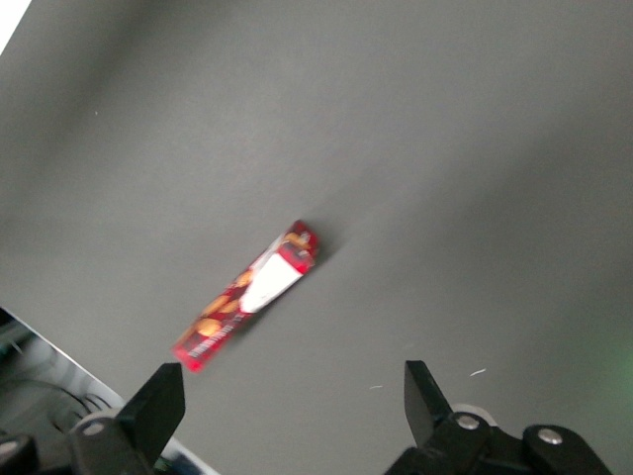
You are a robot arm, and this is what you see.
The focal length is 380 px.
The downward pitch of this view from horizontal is 75 degrees.
